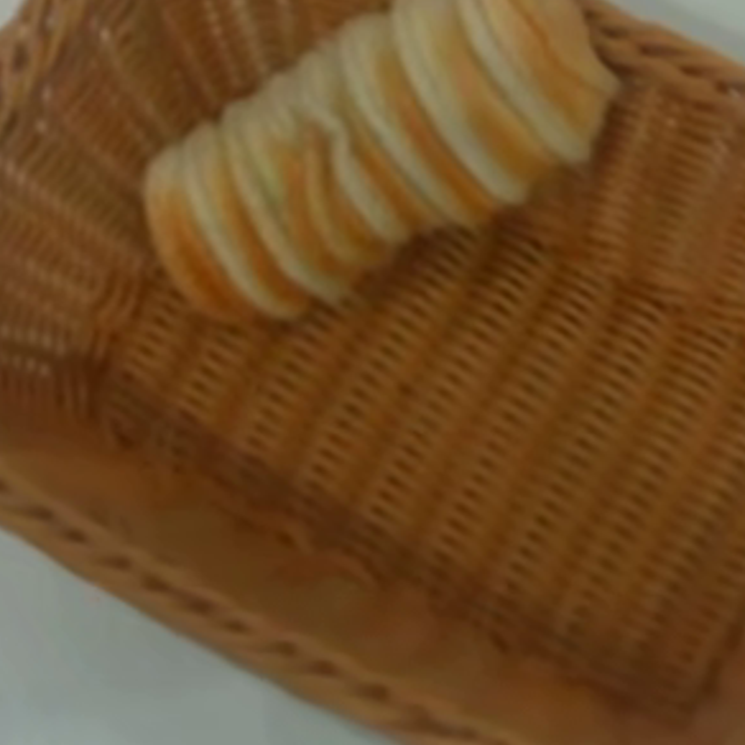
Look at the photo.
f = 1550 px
Question: Compared with the left side of the image, does the right side show more or less of the basket at (580, 506)?
Answer: more

Question: Hit the basket at (580, 506) from its left side, as seen in the image: would it move toward the picture's middle?
Answer: no

